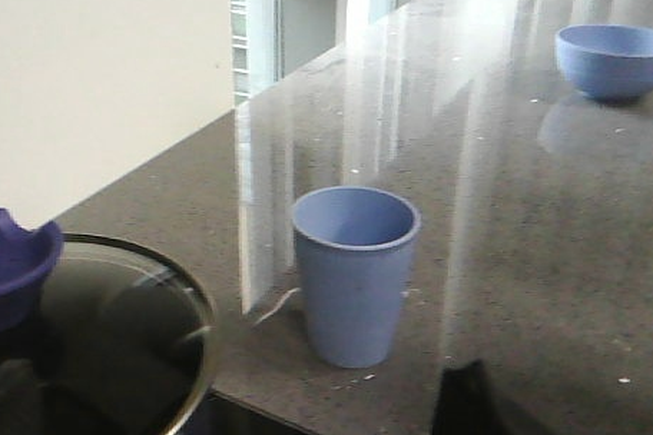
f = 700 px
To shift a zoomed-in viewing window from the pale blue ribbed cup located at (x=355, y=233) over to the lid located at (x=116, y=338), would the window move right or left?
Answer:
Left
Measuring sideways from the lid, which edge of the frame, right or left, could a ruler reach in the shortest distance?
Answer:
Left
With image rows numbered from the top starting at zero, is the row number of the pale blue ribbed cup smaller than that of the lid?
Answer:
Yes
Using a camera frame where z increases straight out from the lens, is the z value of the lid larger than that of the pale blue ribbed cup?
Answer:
No
